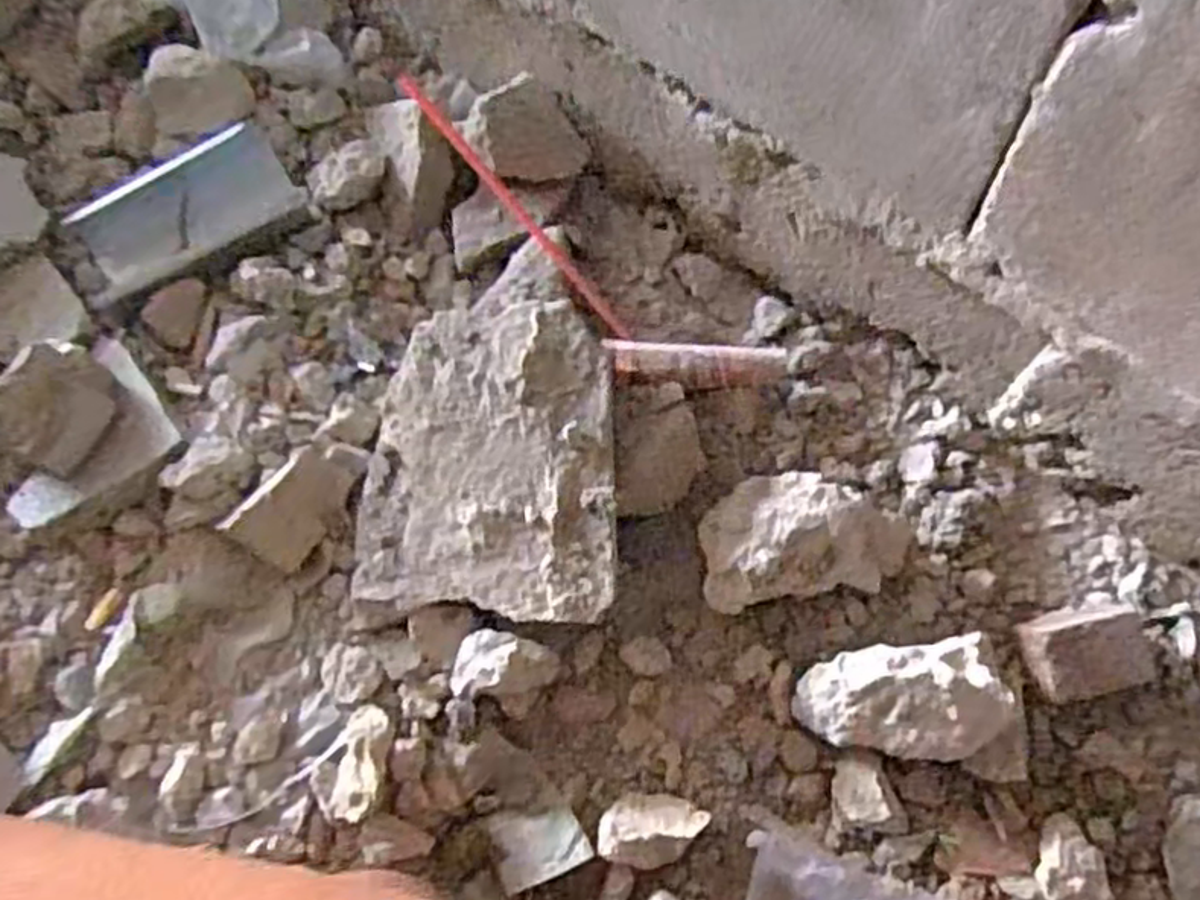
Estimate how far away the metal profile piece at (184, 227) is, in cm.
67.4
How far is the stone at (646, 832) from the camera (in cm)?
55.2
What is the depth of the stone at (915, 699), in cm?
56.1
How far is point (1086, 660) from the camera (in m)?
0.564
